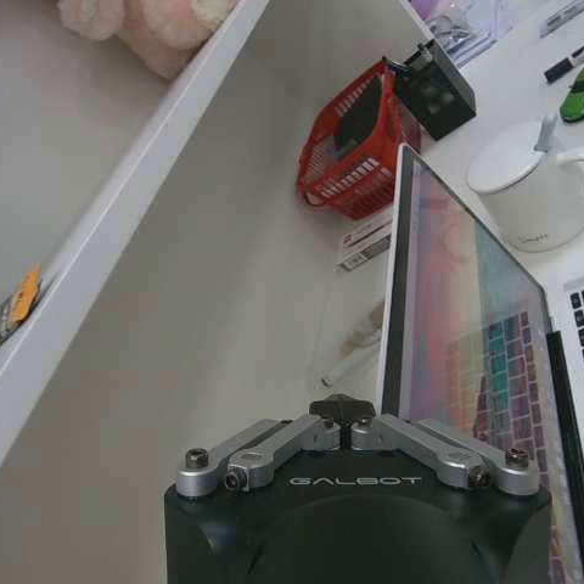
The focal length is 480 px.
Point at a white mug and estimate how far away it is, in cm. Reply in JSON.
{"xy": [539, 195], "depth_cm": 42.7}
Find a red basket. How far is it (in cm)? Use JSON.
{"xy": [355, 185], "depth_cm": 71.5}
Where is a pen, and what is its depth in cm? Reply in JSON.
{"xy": [555, 73], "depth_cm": 60.4}
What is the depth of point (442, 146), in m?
0.729
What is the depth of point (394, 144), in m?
0.679
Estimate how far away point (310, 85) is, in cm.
85.7
